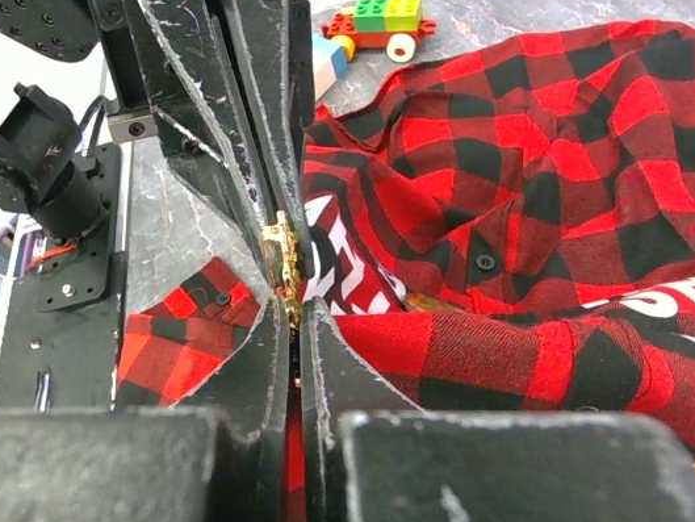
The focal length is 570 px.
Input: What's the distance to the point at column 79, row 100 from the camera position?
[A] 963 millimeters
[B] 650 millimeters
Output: [B] 650 millimeters
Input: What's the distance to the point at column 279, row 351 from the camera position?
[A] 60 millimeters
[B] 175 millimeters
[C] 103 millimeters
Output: [C] 103 millimeters
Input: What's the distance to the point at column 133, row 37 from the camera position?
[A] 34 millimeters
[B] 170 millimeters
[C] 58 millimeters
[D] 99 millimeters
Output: [B] 170 millimeters
